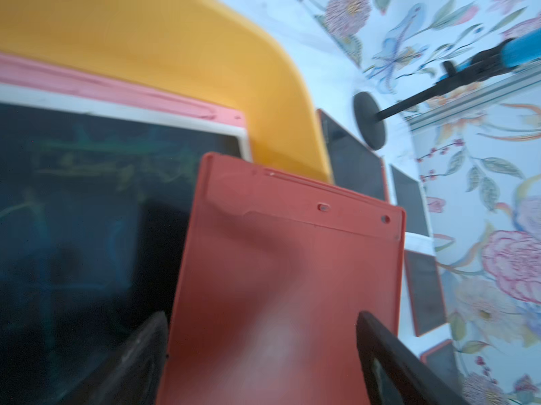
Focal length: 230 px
> Estimate depth: the white-framed tablet at (x=48, y=210).
104mm
> State how much farther from the camera the surface at (x=436, y=172) is than the surface at (x=23, y=221).
610mm
> Please tell me the depth of the surface at (x=24, y=358) as seen from the camera.
92mm
> How much is the distance from the surface at (x=320, y=228) to the white-framed tablet at (x=48, y=210)?
137mm
